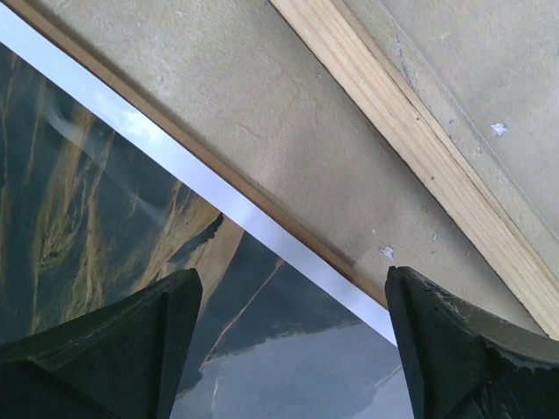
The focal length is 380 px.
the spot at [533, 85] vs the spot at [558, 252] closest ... The spot at [533, 85]
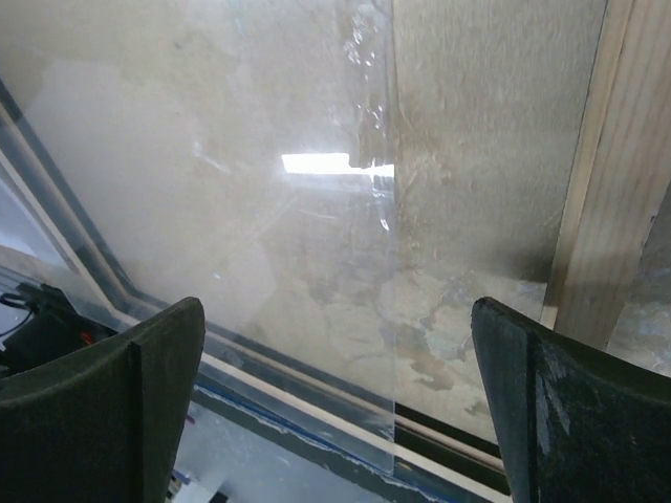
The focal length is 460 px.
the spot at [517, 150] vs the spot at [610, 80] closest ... The spot at [610, 80]
